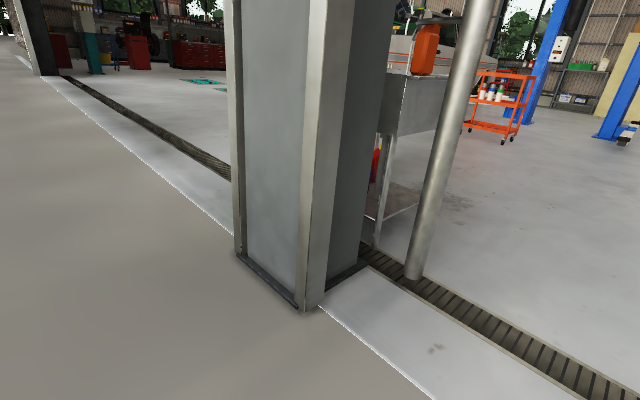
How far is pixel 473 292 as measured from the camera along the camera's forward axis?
1302mm

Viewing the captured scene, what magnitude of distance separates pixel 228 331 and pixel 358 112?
0.837m

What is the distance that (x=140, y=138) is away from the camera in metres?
2.917

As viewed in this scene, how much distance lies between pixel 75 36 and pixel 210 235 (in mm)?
13716

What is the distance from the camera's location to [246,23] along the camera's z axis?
98.2cm

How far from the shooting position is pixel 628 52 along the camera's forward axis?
21.643 feet

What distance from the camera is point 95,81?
241.84 inches

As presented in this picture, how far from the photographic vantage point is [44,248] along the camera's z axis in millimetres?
1348

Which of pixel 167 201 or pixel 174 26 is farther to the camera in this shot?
pixel 174 26

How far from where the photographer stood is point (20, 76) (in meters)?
5.979

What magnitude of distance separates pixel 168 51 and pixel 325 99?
39.337ft

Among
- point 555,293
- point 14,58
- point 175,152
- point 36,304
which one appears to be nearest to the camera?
point 36,304

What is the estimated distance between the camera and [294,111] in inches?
36.27

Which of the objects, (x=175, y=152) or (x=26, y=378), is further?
(x=175, y=152)

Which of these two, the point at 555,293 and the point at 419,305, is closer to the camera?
the point at 419,305

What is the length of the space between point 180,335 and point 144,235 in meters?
0.681

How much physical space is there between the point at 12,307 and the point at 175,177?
3.987 ft

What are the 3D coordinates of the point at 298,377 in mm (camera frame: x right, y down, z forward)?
(-62, 513, 905)

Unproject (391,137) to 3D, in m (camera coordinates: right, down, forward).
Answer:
(0.295, -0.258, 1.294)

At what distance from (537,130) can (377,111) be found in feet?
16.762

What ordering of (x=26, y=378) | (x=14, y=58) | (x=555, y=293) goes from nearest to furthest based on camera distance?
(x=26, y=378)
(x=555, y=293)
(x=14, y=58)

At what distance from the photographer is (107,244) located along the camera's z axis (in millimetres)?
1408

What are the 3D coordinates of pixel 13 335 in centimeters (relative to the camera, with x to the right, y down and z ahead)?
(-93.6, 41.4, 95.7)
